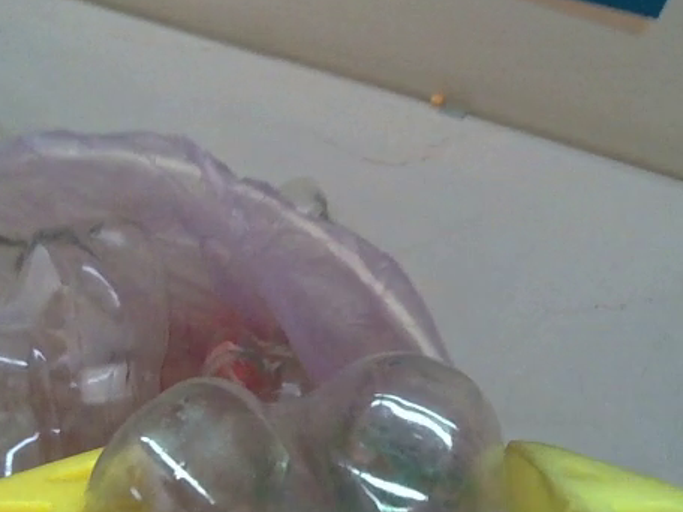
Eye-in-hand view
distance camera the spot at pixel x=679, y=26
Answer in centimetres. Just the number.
37.3
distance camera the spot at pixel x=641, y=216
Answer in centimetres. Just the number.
46.3
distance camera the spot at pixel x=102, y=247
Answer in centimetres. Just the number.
17.7
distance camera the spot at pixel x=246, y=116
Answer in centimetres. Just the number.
53.7
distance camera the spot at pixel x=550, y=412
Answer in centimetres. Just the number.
41.2
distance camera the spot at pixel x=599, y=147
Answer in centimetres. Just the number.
50.0
